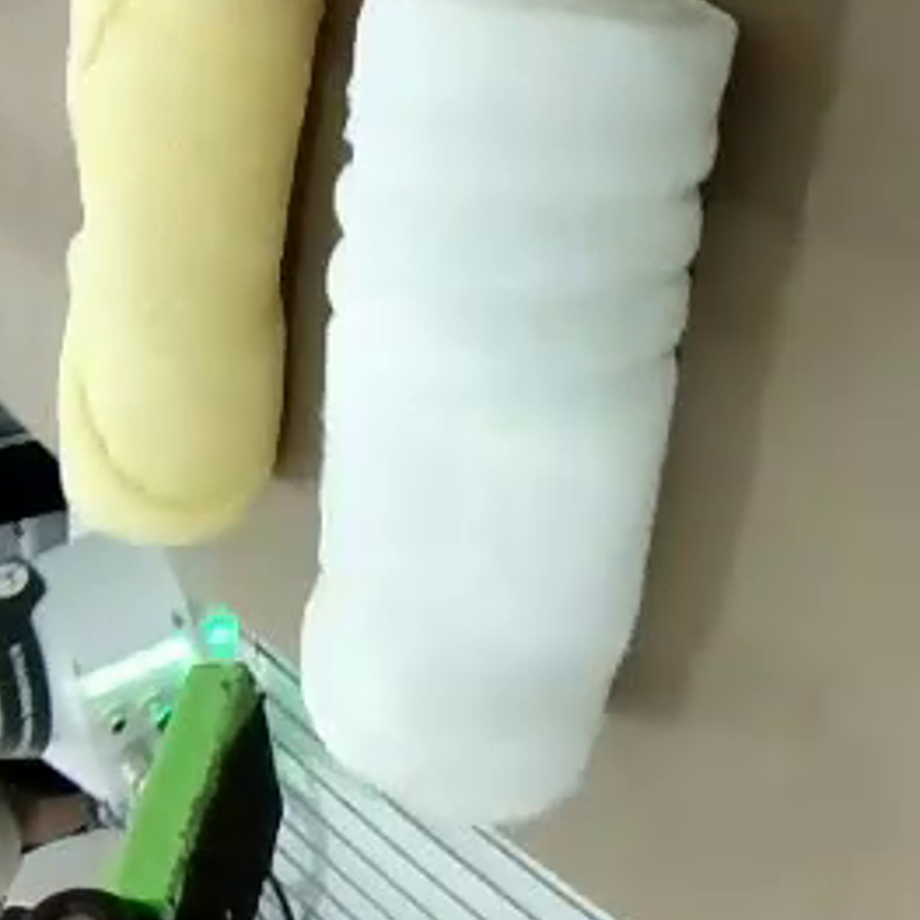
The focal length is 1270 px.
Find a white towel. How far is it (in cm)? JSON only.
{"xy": [498, 390], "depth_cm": 26.9}
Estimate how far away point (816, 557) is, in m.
0.302
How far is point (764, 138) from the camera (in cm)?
29.3
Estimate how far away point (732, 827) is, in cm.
33.2
